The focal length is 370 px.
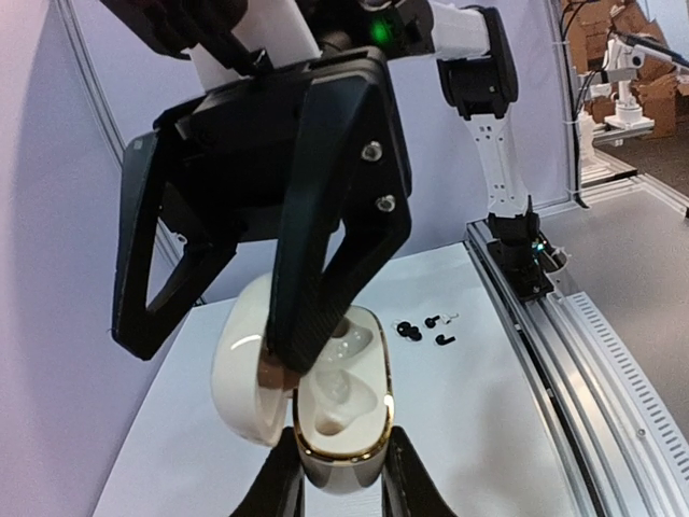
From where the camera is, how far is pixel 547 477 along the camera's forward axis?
1.044 feet

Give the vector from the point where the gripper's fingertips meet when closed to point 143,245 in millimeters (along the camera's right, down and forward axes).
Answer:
(-63, -55, 13)

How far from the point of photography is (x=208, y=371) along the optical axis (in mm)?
674

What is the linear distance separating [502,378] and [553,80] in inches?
25.31

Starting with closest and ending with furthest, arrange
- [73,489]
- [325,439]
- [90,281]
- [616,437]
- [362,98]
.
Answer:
[325,439] → [362,98] → [616,437] → [73,489] → [90,281]

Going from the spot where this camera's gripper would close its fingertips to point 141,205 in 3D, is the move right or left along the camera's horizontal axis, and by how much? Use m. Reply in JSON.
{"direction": "left", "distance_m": 0.065}

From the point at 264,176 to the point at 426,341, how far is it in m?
0.502

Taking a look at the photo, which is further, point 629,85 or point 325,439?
point 629,85

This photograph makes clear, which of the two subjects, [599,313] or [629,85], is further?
[629,85]

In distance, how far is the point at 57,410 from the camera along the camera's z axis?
439 millimetres

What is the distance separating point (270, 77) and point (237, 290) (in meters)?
0.873

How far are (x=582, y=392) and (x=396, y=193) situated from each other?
454mm

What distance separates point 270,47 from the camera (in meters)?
0.116

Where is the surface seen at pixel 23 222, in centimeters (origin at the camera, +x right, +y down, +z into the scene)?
(-54.7, -5.4, 46.4)

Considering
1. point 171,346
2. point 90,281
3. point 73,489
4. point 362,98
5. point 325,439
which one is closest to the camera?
point 325,439

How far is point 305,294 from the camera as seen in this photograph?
83mm

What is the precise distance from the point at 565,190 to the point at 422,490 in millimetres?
925

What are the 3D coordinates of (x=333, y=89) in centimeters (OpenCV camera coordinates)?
(-0.2, -4.6, 9.6)

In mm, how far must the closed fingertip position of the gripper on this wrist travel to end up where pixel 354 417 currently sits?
25

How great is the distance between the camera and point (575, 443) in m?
0.338

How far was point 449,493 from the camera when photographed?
0.349m

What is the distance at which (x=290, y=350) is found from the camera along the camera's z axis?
0.259 feet

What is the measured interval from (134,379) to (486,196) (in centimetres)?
88.6

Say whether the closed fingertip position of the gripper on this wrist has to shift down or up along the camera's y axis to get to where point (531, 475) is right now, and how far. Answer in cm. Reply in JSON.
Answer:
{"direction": "down", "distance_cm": 20.2}

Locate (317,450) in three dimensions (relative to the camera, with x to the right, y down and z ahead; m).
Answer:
(-0.005, 0.041, 0.069)

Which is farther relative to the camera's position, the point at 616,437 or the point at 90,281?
the point at 90,281

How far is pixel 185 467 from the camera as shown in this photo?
477 mm
